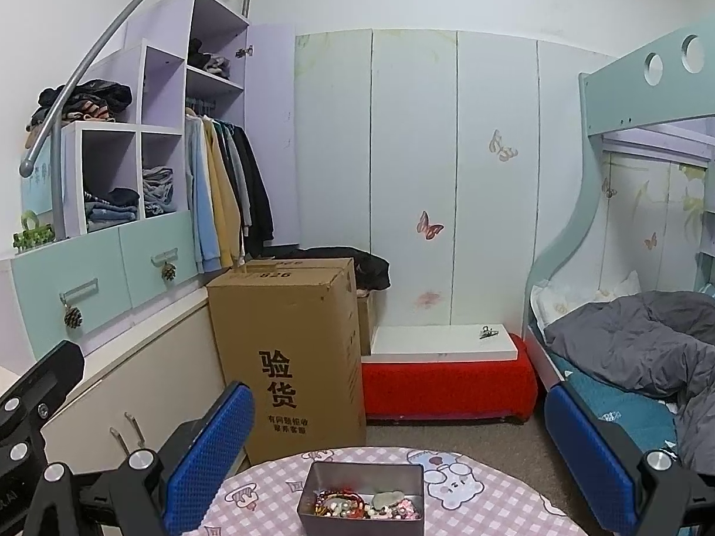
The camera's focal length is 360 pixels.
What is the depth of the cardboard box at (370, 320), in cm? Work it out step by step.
Real size ~ 26.3 cm
Edges: (370, 291), (370, 353)
Size in the image = 353 - 291 = 62 px
Distance from the camera = focal length * real size / size in the image = 360 * 26.3 / 62 = 152.7 cm
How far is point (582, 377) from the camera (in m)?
1.18
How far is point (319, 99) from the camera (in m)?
1.52
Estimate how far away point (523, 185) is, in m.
1.59
